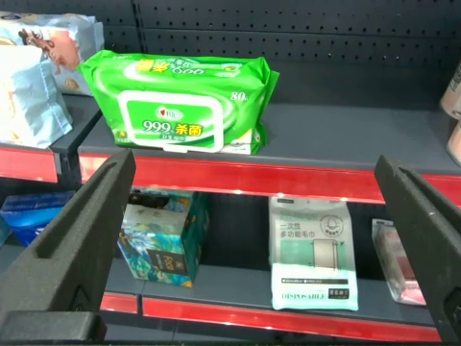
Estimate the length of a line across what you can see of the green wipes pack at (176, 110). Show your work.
Physical size ≈ 10.4 cm
Edge pixels: (175, 150), (179, 56)
Size in the image = √((179 - 175)² + (150 - 56)²) = 94 px
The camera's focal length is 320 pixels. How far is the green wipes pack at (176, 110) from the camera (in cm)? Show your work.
Distance = focal length × physical size / size in the image = 320 × 10.4 / 94 = 35.4 cm
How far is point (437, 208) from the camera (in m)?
0.100
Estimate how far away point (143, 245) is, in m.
0.575
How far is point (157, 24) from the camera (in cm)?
56.8
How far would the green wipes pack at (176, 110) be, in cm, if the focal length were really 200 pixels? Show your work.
Distance = focal length × physical size / size in the image = 200 × 10.4 / 94 = 22.1 cm
